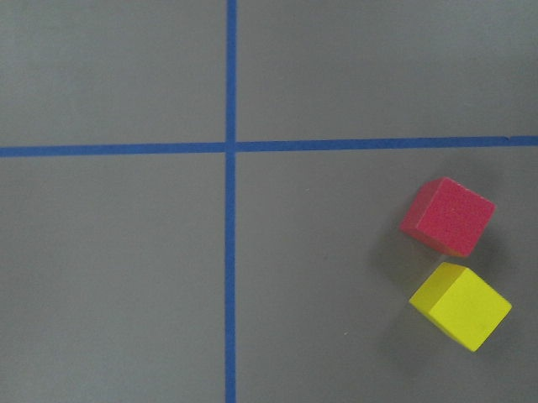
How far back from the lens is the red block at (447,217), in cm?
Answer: 32 centimetres
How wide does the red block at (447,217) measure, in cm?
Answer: 6 centimetres
